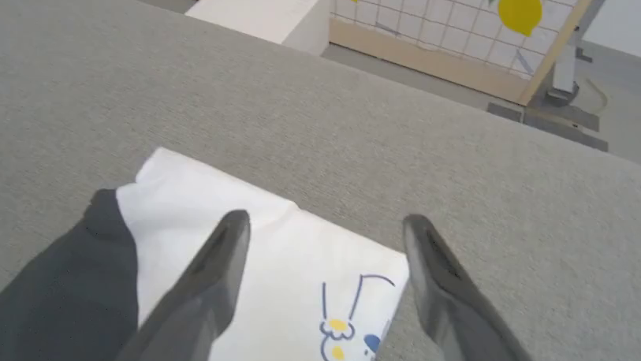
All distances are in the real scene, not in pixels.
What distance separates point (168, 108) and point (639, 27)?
96.9 cm

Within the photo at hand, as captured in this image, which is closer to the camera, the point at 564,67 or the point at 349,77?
the point at 349,77

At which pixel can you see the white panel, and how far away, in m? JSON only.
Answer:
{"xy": [273, 347], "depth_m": 0.216}

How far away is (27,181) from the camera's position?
11.04 inches

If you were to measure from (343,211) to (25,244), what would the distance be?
0.709 feet

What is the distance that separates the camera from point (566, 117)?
842mm

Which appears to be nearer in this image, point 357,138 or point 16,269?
point 16,269

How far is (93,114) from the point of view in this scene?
0.32 meters

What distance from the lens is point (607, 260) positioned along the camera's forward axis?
0.26 meters

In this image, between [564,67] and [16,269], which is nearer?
[16,269]

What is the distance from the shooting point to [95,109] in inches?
12.85

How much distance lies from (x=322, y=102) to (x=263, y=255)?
157 mm

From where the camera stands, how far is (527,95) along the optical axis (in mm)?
834

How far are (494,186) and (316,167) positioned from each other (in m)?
0.14

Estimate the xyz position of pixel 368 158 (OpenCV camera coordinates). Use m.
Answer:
(0.038, -0.017, 0.305)

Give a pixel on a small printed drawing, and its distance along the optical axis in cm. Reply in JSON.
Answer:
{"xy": [349, 334], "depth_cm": 21.9}

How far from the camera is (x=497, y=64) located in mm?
815

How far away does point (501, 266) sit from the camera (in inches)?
10.01

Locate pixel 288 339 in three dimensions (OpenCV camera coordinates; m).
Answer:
(-0.018, 0.090, 0.218)
